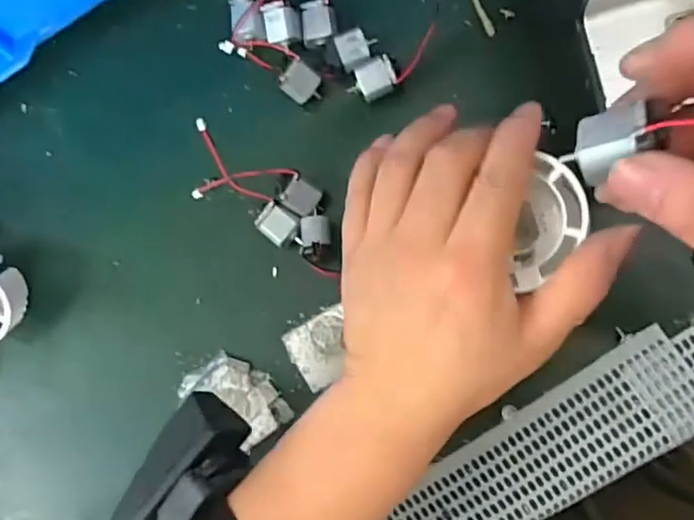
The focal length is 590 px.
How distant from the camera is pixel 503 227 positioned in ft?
0.671

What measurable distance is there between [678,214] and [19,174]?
1.178 feet

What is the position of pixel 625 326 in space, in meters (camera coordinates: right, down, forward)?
(0.142, 0.034, 0.293)

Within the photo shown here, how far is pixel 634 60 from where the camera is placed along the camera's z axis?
158 mm

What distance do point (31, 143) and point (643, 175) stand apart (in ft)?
1.123

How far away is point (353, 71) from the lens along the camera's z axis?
1.055ft

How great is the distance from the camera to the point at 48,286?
357 millimetres

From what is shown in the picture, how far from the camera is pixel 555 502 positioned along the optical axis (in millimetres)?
288

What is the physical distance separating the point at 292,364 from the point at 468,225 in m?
0.157

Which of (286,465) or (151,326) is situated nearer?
(286,465)

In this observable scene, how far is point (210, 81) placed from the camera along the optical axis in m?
0.353

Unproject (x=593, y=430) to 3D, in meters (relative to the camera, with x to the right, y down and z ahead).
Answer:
(0.125, 0.087, 0.290)

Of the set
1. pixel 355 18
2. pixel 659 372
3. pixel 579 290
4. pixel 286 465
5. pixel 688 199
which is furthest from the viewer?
pixel 355 18

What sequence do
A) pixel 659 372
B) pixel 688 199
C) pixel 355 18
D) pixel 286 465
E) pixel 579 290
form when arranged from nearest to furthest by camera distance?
pixel 688 199 → pixel 579 290 → pixel 286 465 → pixel 659 372 → pixel 355 18

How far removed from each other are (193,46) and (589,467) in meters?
0.319

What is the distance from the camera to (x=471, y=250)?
7.94 inches

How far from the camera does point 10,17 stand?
326 millimetres

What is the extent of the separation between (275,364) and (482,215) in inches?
6.66

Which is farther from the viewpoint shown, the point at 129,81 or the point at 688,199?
the point at 129,81

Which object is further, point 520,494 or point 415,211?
point 520,494

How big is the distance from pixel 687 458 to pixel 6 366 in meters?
0.448

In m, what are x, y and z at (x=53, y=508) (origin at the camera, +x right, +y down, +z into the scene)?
(-0.173, 0.148, 0.348)

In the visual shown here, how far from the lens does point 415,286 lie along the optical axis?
21.3 centimetres
